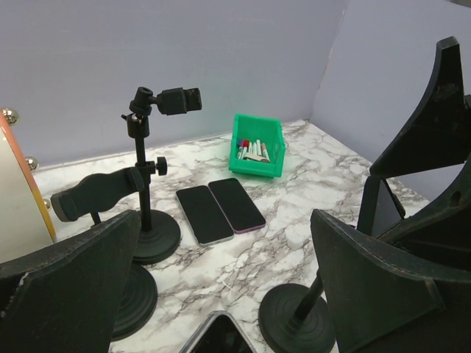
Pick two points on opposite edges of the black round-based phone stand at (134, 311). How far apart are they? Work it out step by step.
Real size: about 8.9 cm
Endpoints: (128, 335), (147, 270)
Apparent size = sqrt((147 - 128)^2 + (335 - 270)^2) = 68 px
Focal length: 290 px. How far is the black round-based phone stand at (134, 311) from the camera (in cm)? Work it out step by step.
Depth = focal length * real size / apparent size = 290 * 8.9 / 68 = 38.0 cm
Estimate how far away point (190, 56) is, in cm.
63.7
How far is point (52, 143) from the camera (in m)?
0.587
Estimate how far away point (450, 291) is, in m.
0.052
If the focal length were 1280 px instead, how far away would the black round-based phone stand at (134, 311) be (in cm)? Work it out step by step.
Depth = focal length * real size / apparent size = 1280 * 8.9 / 68 = 167.5 cm
